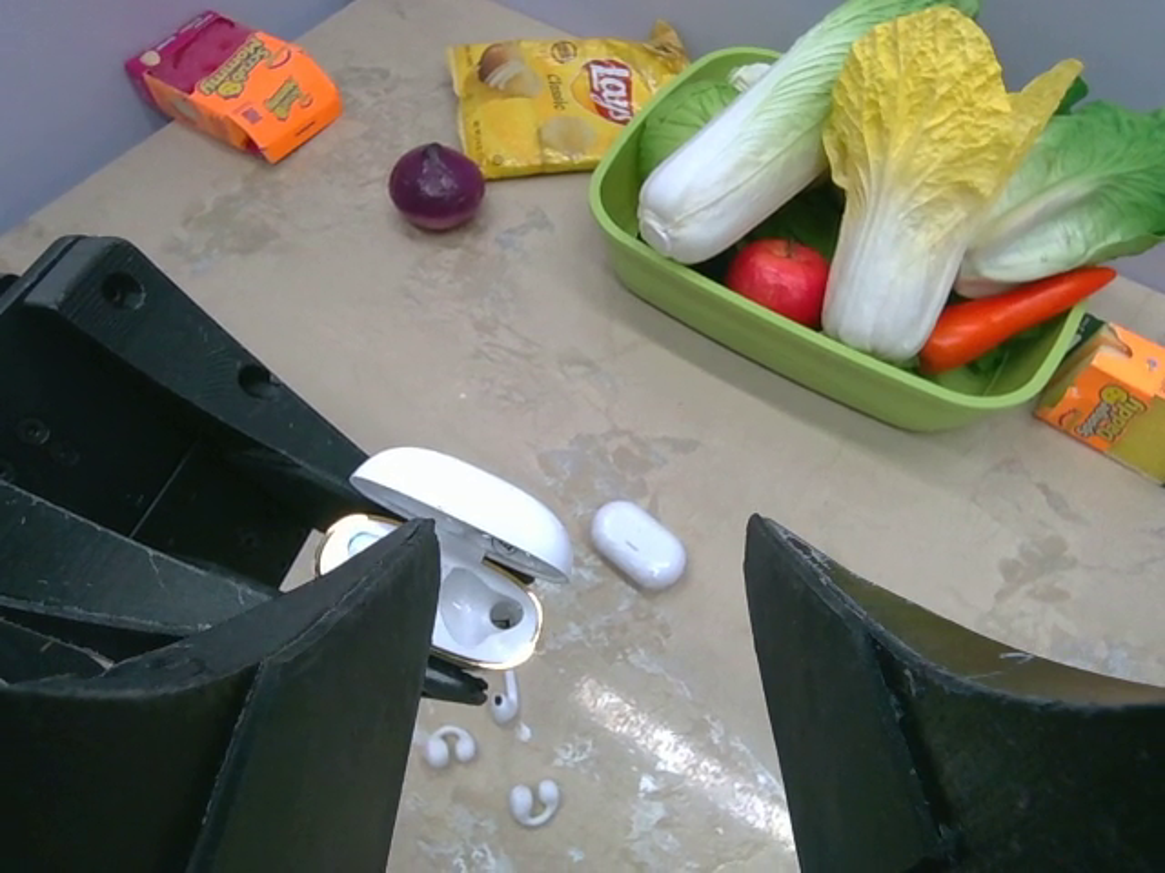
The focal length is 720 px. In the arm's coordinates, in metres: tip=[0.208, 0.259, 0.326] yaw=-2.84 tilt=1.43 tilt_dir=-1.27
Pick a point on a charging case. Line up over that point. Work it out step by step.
Charging case: pixel (503, 544)
Going straight down, the gripper lands at: (577, 761)
Offset right in the picture: about -0.018 m
Offset up in the picture: about 0.002 m
Picture right, in the arm's axes = (cos(yaw), sin(yaw)) = (cos(-2.84), sin(-2.84)) = (-0.955, -0.297)
Picture up, in the arm's axes = (-sin(yaw), cos(yaw)) = (0.297, -0.955)
Move = offset right * picture right + offset up * picture up = -0.018 * (-0.955, -0.297) + 0.002 * (0.297, -0.955) = (0.018, 0.003) m
Goal = tip + move = (0.208, 0.259) + (0.018, 0.003) = (0.226, 0.262) m
Distance to move = sqrt(0.018^2 + 0.003^2) = 0.018 m
Already lined up (within 0.02 m)? 0.018 < 0.02, so yes
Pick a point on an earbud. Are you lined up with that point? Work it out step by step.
Earbud: pixel (548, 790)
Going straight down, the gripper lands at: (577, 761)
Offset right in the picture: about -0.016 m
Offset up in the picture: about -0.015 m
Picture right, in the arm's axes = (cos(yaw), sin(yaw)) = (cos(-2.84), sin(-2.84)) = (-0.955, -0.297)
Picture up, in the arm's axes = (-sin(yaw), cos(yaw)) = (0.297, -0.955)
Move = offset right * picture right + offset up * picture up = -0.016 * (-0.955, -0.297) + (-0.015) * (0.297, -0.955) = (0.011, 0.019) m
Goal = tip + move = (0.208, 0.259) + (0.011, 0.019) = (0.219, 0.278) m
Distance to move = sqrt(0.011^2 + 0.019^2) = 0.022 m
Lined up (within 0.02 m)? 0.022 >= 0.02, so no
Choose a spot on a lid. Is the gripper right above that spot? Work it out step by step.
Lid: pixel (419, 482)
Going straight down, the gripper lands at: (577, 761)
Offset right in the picture: about -0.036 m
Offset up in the picture: about 0.010 m
Picture right, in the arm's axes = (cos(yaw), sin(yaw)) = (cos(-2.84), sin(-2.84)) = (-0.955, -0.297)
Picture up, in the arm's axes = (-sin(yaw), cos(yaw)) = (0.297, -0.955)
Move = offset right * picture right + offset up * picture up = -0.036 * (-0.955, -0.297) + 0.010 * (0.297, -0.955) = (0.037, 0.001) m
Goal = tip + move = (0.208, 0.259) + (0.037, 0.001) = (0.245, 0.260) m
Distance to move = sqrt(0.037^2 + 0.001^2) = 0.037 m
Lined up (within 0.02 m)? 0.037 >= 0.02, so no
